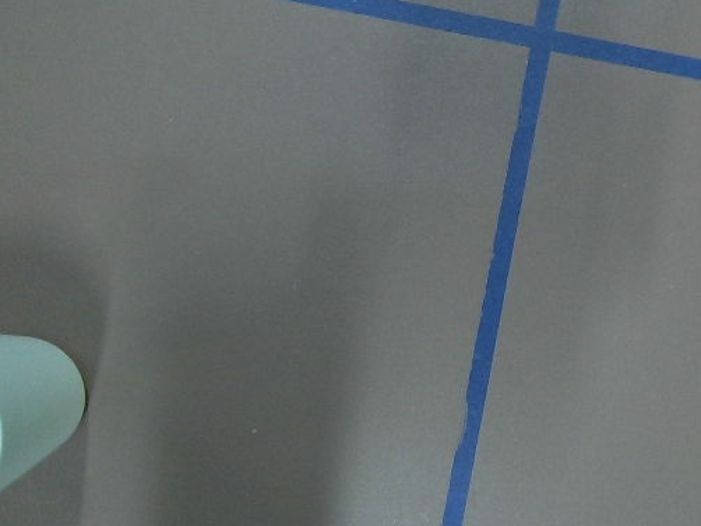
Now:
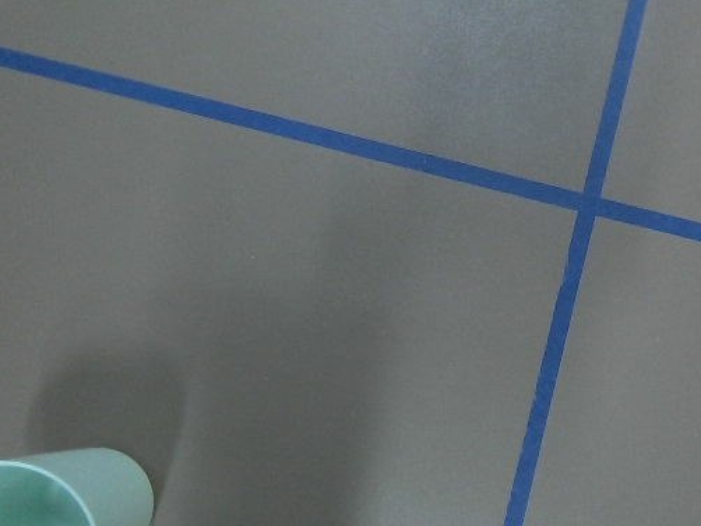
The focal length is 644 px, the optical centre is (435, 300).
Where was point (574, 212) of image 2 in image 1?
[527, 49]
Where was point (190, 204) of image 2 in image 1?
[97, 64]
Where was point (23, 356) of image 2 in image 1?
out of view
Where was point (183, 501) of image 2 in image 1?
[118, 389]
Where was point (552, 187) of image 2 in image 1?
[499, 22]
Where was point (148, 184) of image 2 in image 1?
[49, 45]
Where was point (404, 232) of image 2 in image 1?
[337, 81]
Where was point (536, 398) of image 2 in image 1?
[495, 257]
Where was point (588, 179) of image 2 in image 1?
[540, 11]
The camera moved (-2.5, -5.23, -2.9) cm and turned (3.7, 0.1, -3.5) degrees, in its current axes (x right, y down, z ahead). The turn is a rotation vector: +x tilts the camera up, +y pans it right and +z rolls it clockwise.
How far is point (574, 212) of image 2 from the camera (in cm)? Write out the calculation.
Same point in image 1: (527, 49)
Lens distortion: small
Without the rotation = (527, 49) rotated by (-3.7, -0.1, 3.5) degrees = (537, 102)
Shift in y = 102 − 212 = -110 px
Pixels from centre = 102 − 300 = -198 px
Depth = (focal length × move down − pixels from centre × move ahead) / shift = (644 × (-5.23) − (-198) × (-2.9)) / (-110) = (-3368.12 − 574.2) / (-110) = -3942.32 / (-110) = 35.8 cm
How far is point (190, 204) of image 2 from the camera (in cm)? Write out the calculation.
Same point in image 1: (97, 64)
Lens distortion: small
Without the rotation = (97, 64) rotated by (-3.7, -0.1, 3.5) degrees = (117, 90)
Shift in y = 90 − 204 = -114 px
Pixels from centre = 90 − 300 = -210 px
Depth = (focal length × move down − pixels from centre × move ahead) / shift = (644 × (-5.23) − (-210) × (-2.9)) / (-114) = (-3368.12 − 609) / (-114) = -3977.12 / (-114) = 34.9 cm
